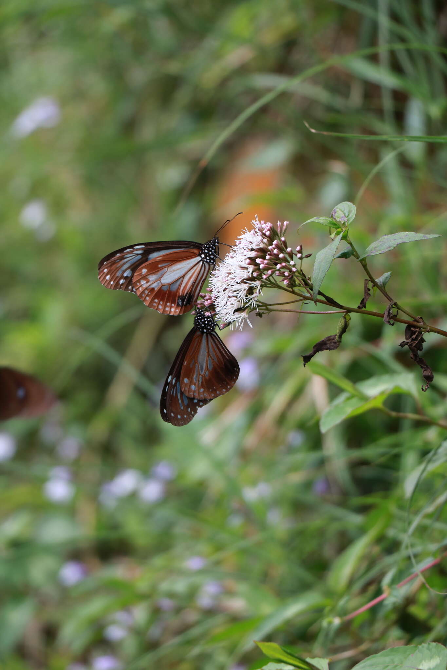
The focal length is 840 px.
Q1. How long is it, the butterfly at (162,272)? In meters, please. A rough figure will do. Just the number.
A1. 0.06

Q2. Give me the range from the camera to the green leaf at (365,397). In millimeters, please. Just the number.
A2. 418

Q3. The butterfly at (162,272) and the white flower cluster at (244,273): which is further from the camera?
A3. butterfly

